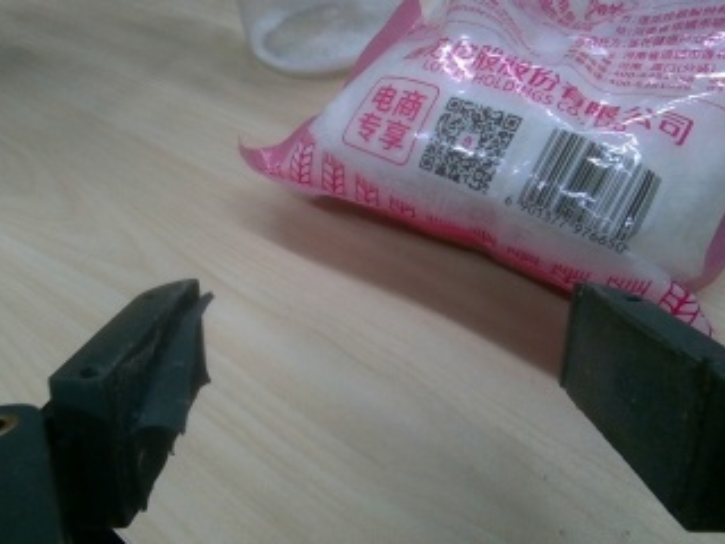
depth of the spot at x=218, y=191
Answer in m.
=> 0.192 m.
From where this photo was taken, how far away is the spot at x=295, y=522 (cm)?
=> 12.3 cm from the camera.
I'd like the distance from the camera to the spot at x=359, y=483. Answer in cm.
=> It's about 12.7 cm away.
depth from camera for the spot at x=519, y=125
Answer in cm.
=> Roughly 12.8 cm.
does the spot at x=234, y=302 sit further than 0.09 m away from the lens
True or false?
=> True
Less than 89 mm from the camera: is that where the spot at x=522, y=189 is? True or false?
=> False
